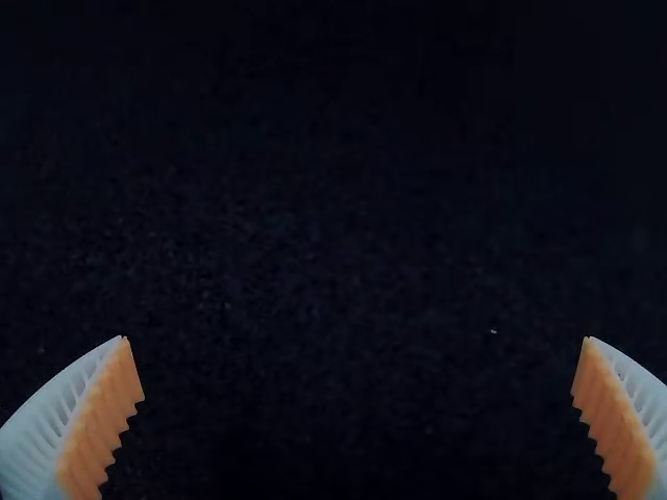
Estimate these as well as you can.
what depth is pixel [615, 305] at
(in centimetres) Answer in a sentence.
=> The z-distance from the camera to pixel [615, 305] is 24.0 centimetres.
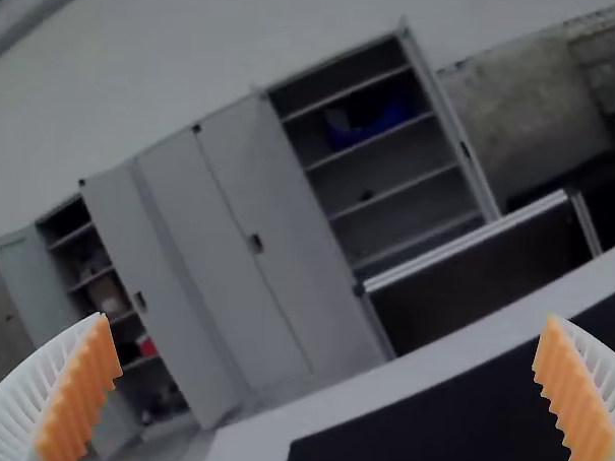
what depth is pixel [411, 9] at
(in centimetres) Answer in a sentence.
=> The z-distance from the camera to pixel [411, 9] is 378.2 centimetres.
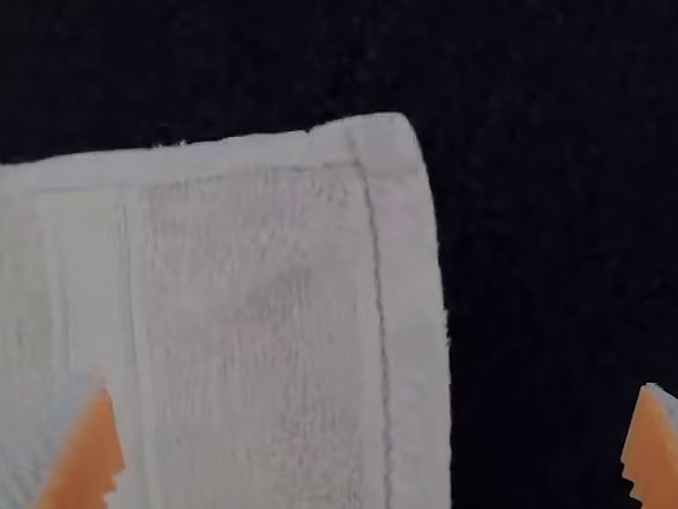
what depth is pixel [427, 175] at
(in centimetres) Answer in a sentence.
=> The z-distance from the camera to pixel [427, 175] is 16.6 centimetres.
